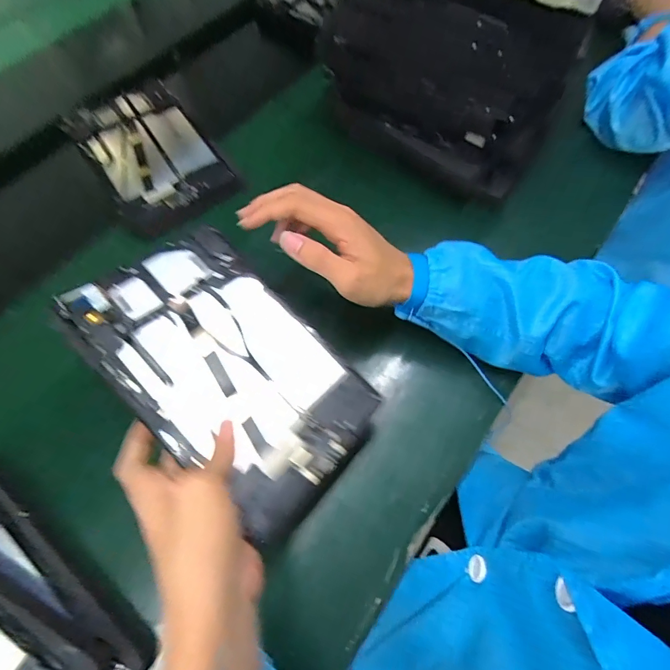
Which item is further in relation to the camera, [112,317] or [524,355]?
[524,355]

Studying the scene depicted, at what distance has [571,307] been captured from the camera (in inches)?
14.22

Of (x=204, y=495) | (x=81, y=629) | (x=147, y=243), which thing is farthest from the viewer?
(x=147, y=243)

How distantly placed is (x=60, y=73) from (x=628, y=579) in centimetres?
165.5

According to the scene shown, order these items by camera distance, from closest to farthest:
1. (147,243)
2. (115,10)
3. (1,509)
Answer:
1. (1,509)
2. (147,243)
3. (115,10)

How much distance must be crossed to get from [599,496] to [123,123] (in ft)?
2.273

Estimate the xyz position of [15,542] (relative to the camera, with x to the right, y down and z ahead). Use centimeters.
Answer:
(-27.4, 17.8, 33.2)

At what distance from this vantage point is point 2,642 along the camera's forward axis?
28.1cm

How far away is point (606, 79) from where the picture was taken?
1.702ft

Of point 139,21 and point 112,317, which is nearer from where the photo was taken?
point 112,317

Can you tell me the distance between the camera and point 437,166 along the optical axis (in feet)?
1.609

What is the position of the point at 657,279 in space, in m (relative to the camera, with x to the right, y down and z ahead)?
(0.670, -0.115, 0.804)

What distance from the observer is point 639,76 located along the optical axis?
19.04 inches

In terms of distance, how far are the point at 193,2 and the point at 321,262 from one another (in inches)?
46.13

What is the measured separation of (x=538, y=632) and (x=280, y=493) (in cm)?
18.2

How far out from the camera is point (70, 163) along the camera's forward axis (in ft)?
1.568

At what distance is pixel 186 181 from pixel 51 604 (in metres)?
0.460

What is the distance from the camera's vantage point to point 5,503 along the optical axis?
34.8 centimetres

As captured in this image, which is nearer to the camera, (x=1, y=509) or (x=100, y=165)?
(x=1, y=509)

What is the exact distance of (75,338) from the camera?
0.304 metres

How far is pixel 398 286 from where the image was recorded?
13.97 inches

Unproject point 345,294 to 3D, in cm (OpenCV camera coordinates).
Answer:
(1.0, -3.6, 34.3)

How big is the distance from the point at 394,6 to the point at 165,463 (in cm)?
49.0
